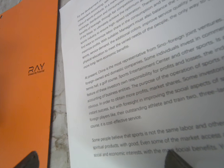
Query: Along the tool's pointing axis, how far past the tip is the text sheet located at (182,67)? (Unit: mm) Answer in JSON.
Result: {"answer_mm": 32}
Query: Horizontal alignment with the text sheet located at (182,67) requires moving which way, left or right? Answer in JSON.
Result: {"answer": "right"}
